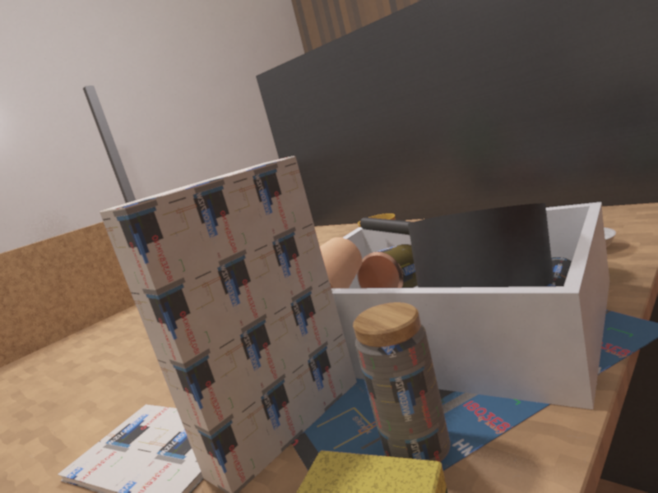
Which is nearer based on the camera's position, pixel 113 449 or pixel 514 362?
pixel 514 362

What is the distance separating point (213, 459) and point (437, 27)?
106.0 centimetres

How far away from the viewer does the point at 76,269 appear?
109.9 cm

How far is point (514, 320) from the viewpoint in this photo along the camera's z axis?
42.9 cm

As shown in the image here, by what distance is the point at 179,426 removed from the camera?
55.3 cm

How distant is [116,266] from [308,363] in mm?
860

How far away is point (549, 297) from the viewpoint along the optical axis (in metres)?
0.404

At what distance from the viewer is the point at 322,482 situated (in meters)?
0.373

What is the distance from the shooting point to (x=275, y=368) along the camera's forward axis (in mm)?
467

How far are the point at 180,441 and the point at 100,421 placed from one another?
0.194 meters

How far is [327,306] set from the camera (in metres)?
0.526

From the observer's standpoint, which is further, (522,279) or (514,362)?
(522,279)

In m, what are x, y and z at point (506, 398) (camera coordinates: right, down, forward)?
(0.185, 0.158, 0.463)

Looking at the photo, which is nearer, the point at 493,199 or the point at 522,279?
the point at 522,279

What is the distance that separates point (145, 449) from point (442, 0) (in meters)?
1.095

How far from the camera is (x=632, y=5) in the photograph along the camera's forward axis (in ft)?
2.754

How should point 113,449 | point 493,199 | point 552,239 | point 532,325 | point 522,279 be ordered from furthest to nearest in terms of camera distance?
point 493,199, point 552,239, point 113,449, point 522,279, point 532,325

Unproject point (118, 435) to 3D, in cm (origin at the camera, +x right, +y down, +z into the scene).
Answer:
(-27.1, 24.3, 57.2)

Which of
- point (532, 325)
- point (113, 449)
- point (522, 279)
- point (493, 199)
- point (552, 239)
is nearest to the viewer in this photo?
point (532, 325)

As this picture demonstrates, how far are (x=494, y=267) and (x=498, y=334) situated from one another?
0.083m

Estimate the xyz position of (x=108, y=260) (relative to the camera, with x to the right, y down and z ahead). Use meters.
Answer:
(-0.572, 0.037, 1.156)

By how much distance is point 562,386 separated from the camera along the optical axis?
426mm

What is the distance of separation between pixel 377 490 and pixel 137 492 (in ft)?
0.863
